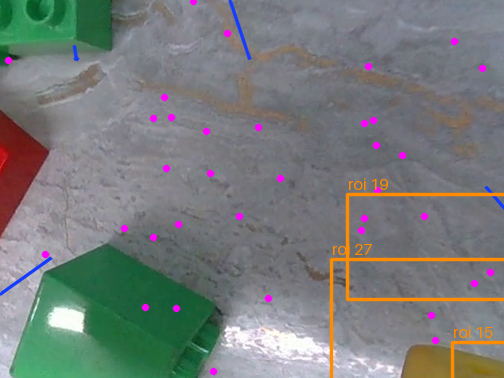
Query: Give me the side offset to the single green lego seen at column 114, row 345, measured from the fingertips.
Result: Left 0.7 inches
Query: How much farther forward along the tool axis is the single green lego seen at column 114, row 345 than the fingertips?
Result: 0.6 inches
